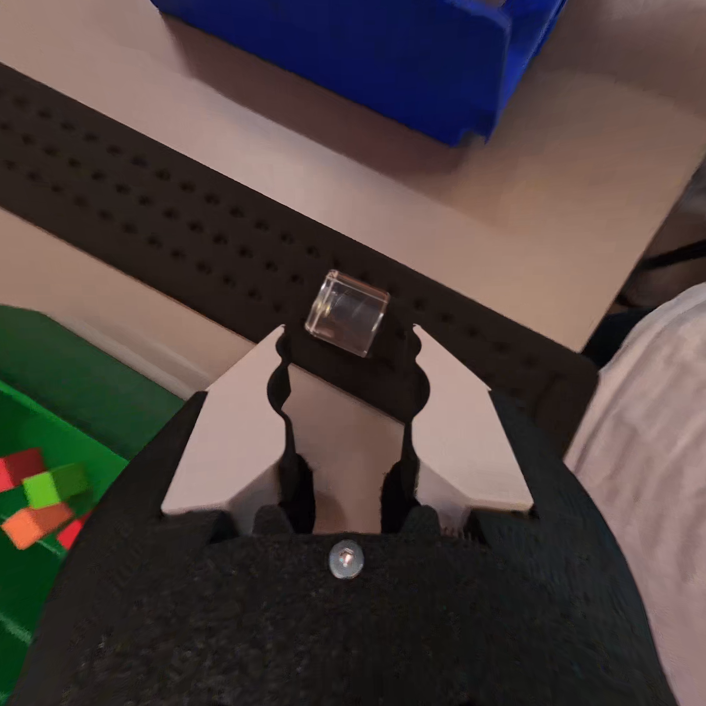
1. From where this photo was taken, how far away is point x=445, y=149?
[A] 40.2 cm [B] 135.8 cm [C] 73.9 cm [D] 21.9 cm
[D] 21.9 cm
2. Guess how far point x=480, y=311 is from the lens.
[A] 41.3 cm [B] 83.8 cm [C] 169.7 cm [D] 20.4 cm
[D] 20.4 cm
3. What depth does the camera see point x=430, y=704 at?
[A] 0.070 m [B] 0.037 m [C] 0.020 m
[B] 0.037 m
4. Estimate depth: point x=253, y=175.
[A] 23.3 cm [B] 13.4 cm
[A] 23.3 cm
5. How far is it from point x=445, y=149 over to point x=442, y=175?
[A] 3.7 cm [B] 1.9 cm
[B] 1.9 cm
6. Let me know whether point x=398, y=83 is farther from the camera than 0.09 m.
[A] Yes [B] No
[A] Yes
